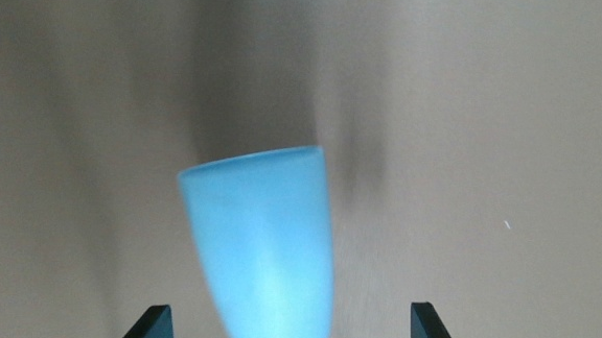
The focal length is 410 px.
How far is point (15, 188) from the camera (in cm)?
23.0
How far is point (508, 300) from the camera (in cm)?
25.5
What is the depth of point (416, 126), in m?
0.241
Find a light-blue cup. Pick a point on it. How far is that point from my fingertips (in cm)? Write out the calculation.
Where the fingertips would meet: pixel (292, 310), depth: about 16.4 cm
Light-blue cup: pixel (257, 208), depth: about 16.6 cm
Forward = object depth - fingertip depth = 16.6 - 16.4 = 0.2 cm
Right of the fingertips: about -1.5 cm
Down from the fingertips: about -4.1 cm
Straight-line distance = sqrt(forward^2 + right^2 + down^2) = sqrt(0.2^2 + (-1.5)^2 + (-4.1)^2) = 4.4 cm
